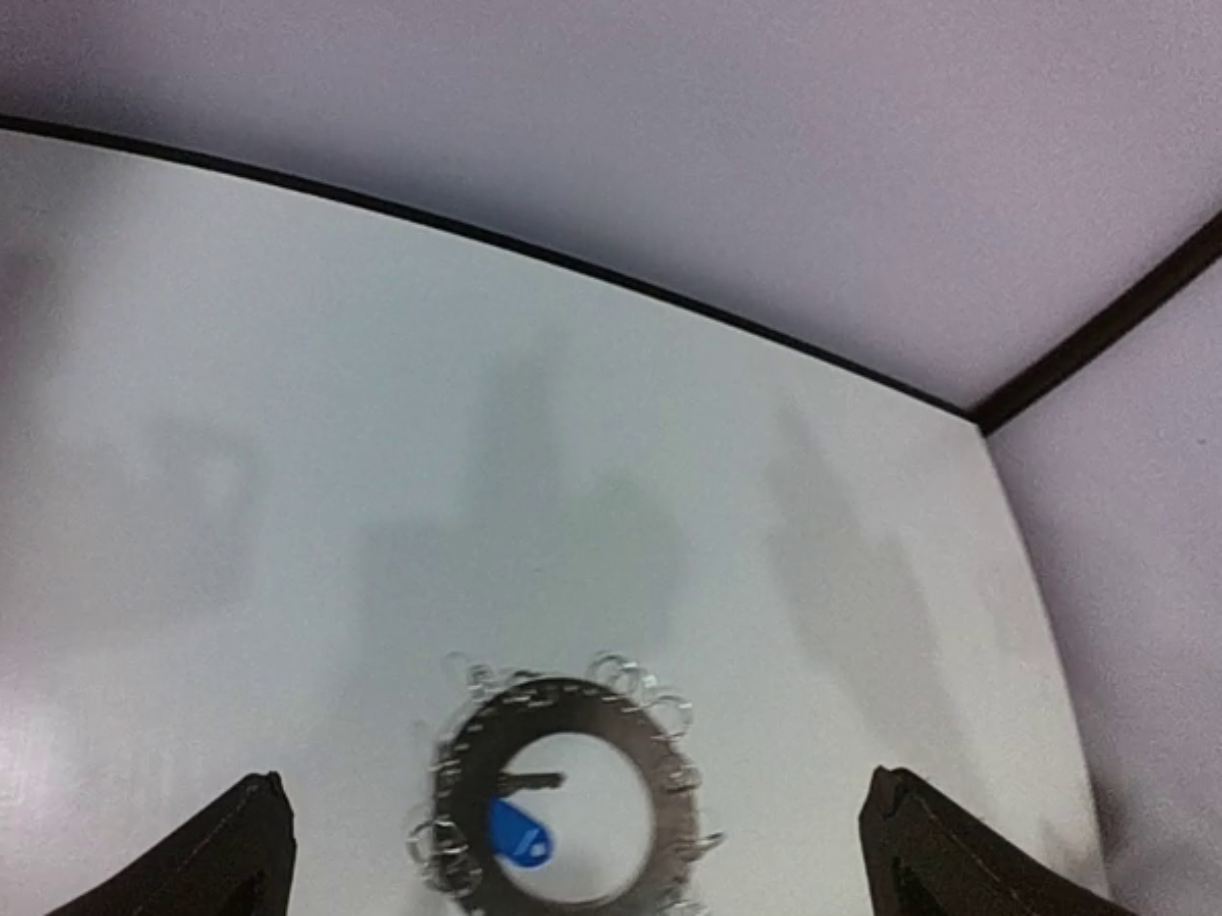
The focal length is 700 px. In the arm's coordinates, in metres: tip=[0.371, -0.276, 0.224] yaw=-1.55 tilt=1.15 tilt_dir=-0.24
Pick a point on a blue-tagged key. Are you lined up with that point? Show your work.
Blue-tagged key: at (517, 835)
Where the gripper would land if lowered vertically: (316, 865)
Error right in the picture ≈ 0.087 m
Error up in the picture ≈ 0.022 m
Picture right, in the arm's axes = (cos(yaw), sin(yaw)) = (cos(-1.55), sin(-1.55)) = (0.021, -1.000)
Picture up, in the arm's axes = (-sin(yaw), cos(yaw)) = (1.000, 0.021)
Move = error right * picture right + error up * picture up = 0.087 * (0.021, -1.000) + 0.022 * (1.000, 0.021) = (0.024, -0.087) m
Goal = tip + move = (0.371, -0.276) + (0.024, -0.087) = (0.395, -0.363) m
Distance to move = sqrt(0.024^2 + (-0.087)^2) = 0.090 m
Lined up (within 0.02 m)? 0.090 >= 0.02, so no
